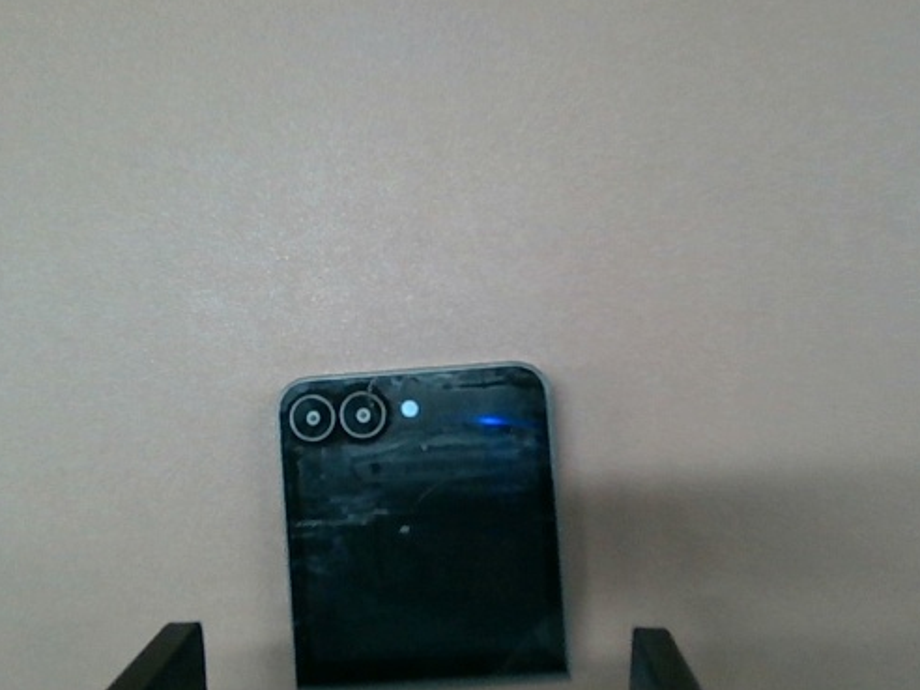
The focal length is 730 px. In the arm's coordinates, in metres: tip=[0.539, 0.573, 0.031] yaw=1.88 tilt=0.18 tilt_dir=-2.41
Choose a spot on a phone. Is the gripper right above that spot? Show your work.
Phone: at (419, 472)
Where the gripper would land: (438, 612)
Gap right in the picture ≈ -0.004 m
Gap up in the picture ≈ 0.037 m
Picture right, in the arm's axes = (cos(yaw), sin(yaw)) = (cos(1.88), sin(1.88)) = (-0.304, 0.953)
Picture up, in the arm's axes = (-sin(yaw), cos(yaw)) = (-0.953, -0.304)
Move = gap right · picture right + gap up · picture up = -0.004 · (-0.304, 0.953) + 0.037 · (-0.953, -0.304) = (-0.034, -0.015) m
New position = tip + move = (0.539, 0.573) + (-0.034, -0.015) = (0.505, 0.558) m
Length of the move = √((-0.034)² + (-0.015)²) = 0.037 m
Lined up (within 0.02 m)? 0.037 ≥ 0.02, so no
